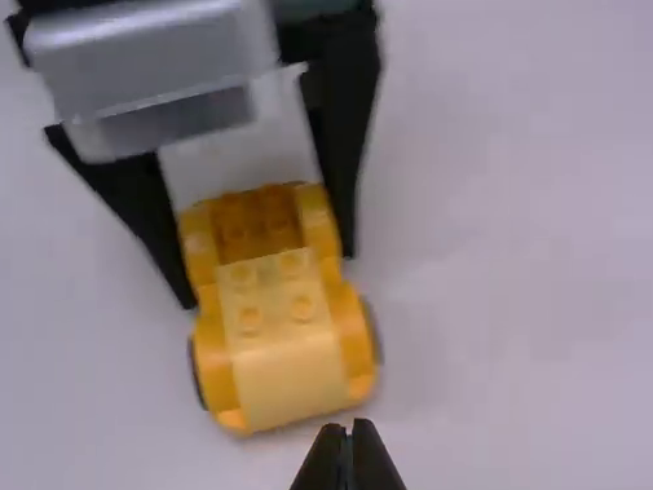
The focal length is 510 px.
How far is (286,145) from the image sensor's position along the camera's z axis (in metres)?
0.252

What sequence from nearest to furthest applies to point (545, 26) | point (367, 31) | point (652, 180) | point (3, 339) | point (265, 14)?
point (265, 14)
point (367, 31)
point (3, 339)
point (652, 180)
point (545, 26)

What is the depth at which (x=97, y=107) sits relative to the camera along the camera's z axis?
8.8 cm

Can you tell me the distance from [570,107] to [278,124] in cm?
15.3

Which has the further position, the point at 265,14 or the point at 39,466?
the point at 39,466

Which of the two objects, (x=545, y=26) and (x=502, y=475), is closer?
(x=502, y=475)

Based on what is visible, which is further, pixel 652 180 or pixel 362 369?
pixel 652 180

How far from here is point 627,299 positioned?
7.62 inches

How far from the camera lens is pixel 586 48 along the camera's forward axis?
29.5 centimetres

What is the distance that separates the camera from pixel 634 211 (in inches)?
8.67

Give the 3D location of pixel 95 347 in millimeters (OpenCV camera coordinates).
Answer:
(-86, 38, 190)

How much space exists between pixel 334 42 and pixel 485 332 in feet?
0.378

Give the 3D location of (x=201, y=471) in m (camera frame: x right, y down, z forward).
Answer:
(-0.040, 0.073, 0.162)

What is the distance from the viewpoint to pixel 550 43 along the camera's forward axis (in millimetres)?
298

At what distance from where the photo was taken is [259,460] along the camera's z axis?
163mm

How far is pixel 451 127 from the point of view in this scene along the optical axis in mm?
256

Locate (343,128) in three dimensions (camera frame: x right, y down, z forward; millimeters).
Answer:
(5, -37, 163)

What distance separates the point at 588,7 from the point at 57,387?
361mm

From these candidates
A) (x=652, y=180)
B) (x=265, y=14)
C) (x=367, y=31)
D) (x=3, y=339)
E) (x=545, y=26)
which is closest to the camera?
(x=265, y=14)

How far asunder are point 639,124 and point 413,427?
0.200 m

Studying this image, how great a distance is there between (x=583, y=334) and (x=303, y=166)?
141 millimetres

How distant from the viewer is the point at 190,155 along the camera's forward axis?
249 mm

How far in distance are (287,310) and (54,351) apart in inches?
3.81
